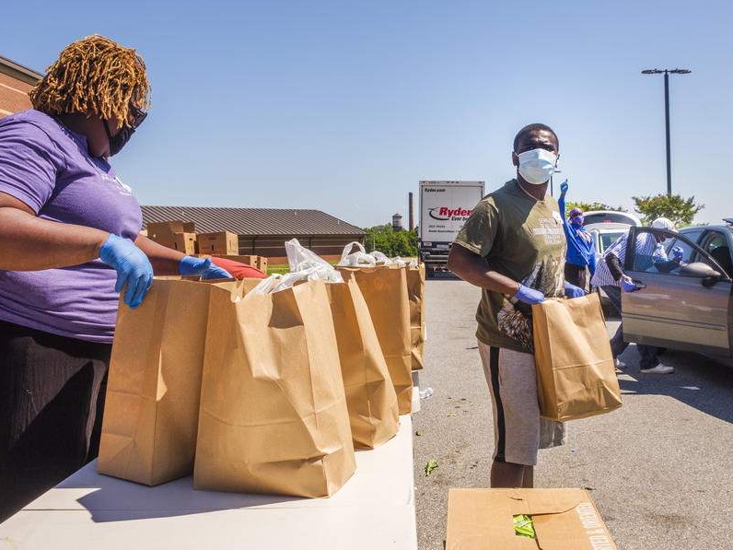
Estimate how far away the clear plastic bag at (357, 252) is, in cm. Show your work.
Edge pixels: (338, 263), (376, 263)
Real span ≈ 23.2 cm
Span in pixels = 376 - 338 = 38 px
Focal length ≈ 630 px
Depth = focal length * real span / span in pixels = 630 * 23.2 / 38 = 384.6 cm
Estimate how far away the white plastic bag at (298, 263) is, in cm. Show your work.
Edge pixels: (249, 292), (343, 277)
Real span ≈ 31.1 cm
Span in pixels = sqrt((343 - 249)^2 + (292 - 277)^2) = 95 px
Depth = focal length * real span / span in pixels = 630 * 31.1 / 95 = 206.2 cm
